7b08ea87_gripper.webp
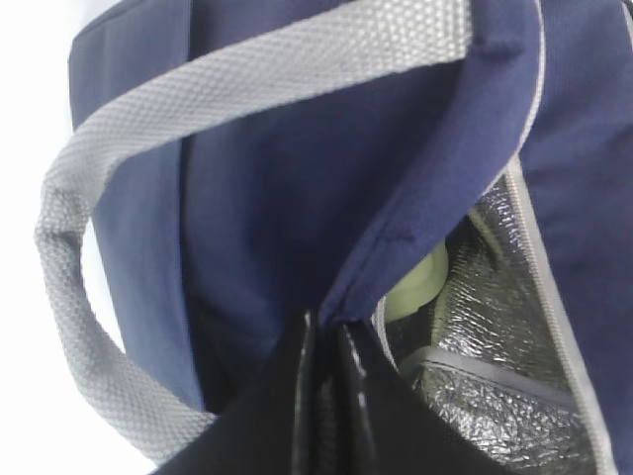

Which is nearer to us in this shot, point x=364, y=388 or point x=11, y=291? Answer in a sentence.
Point x=364, y=388 is the nearer one.
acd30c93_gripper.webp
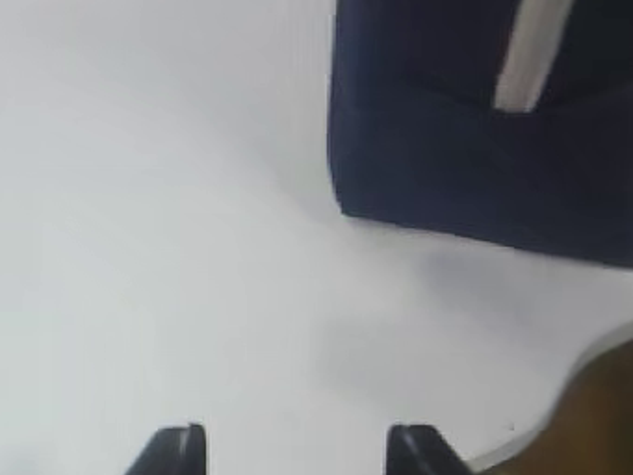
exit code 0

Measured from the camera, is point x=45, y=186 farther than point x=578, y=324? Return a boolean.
true
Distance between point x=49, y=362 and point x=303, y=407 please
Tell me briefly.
114 millimetres
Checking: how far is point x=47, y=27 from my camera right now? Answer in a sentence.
It's roughly 528 millimetres from the lens.
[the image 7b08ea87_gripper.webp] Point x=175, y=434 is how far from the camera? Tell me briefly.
121 millimetres.
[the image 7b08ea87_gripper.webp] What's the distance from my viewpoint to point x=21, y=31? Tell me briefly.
Maybe 256 millimetres.
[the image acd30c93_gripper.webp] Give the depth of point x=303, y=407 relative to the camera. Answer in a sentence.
It's about 368 millimetres away.
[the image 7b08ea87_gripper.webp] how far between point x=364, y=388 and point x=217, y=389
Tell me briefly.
Roughly 71 millimetres in a straight line.
